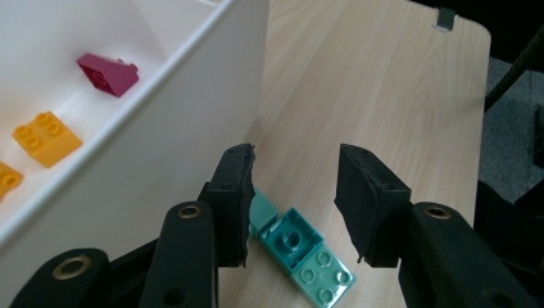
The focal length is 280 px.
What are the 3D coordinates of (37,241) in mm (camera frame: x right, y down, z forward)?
(-58, 22, 69)

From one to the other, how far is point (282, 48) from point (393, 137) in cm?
15.7

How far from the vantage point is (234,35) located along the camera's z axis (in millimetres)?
126

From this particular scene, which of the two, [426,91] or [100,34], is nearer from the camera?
[100,34]

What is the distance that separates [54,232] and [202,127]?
7.6 centimetres

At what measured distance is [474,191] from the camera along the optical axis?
0.243 metres

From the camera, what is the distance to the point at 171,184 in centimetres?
11.6

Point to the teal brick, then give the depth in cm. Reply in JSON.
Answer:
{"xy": [302, 247], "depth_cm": 19.2}

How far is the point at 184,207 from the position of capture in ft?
0.233

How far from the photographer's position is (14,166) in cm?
21.7

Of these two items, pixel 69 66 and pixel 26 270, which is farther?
pixel 69 66

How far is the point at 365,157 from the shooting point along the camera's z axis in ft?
0.300

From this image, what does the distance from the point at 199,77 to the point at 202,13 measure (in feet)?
0.442

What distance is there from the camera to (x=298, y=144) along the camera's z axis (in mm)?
254

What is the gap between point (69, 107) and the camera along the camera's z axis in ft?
0.815

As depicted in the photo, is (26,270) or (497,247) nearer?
(26,270)

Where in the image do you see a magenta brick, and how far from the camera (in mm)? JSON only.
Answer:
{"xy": [108, 73], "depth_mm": 239}

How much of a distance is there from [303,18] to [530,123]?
4.218 feet

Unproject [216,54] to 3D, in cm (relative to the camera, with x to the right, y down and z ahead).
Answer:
(-2.3, -4.1, 11.6)
